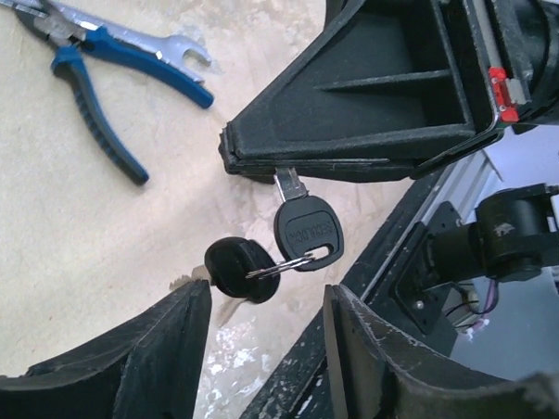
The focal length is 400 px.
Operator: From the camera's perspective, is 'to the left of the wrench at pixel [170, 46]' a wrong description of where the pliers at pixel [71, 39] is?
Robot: no
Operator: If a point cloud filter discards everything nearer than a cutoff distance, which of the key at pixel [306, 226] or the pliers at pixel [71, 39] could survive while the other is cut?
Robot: the pliers
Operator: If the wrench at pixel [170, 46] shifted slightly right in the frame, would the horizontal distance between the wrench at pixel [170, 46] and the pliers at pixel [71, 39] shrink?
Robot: no
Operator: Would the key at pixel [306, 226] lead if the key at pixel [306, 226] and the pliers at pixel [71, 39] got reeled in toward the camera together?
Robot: yes
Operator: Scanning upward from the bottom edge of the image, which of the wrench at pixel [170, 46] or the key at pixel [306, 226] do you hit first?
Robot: the key
